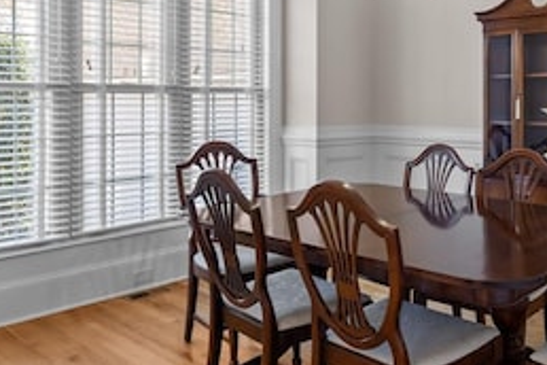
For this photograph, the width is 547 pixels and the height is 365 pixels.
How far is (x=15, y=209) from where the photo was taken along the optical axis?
12.8 feet

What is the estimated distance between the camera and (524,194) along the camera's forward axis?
288cm

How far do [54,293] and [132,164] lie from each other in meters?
0.85

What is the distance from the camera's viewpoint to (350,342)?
196 cm

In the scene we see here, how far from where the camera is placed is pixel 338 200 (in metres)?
1.83

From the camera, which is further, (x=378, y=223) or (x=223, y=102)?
(x=223, y=102)

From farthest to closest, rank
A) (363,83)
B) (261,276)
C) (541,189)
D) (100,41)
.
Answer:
(363,83)
(100,41)
(541,189)
(261,276)

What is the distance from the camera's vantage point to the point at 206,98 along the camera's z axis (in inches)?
178

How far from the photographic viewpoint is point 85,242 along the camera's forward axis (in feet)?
13.6

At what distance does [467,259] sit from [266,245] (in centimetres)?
71

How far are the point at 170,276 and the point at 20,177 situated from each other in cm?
115

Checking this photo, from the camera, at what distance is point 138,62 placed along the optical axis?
13.8ft

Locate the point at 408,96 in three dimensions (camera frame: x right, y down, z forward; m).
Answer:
(1.04, -0.66, 4.75)

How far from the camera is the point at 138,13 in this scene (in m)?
4.17

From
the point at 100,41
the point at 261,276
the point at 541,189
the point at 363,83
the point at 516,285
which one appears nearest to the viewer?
the point at 516,285

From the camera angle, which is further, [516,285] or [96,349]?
[96,349]

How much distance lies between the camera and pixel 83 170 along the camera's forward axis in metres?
4.10

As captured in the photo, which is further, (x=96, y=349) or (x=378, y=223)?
(x=96, y=349)

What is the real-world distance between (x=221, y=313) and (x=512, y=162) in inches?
58.5

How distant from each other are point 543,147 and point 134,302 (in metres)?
2.62

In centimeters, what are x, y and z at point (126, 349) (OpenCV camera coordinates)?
(-67, 79, 345)

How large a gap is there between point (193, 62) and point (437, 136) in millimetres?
1785

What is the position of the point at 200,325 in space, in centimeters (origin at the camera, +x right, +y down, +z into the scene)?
(-35, 76, 371)
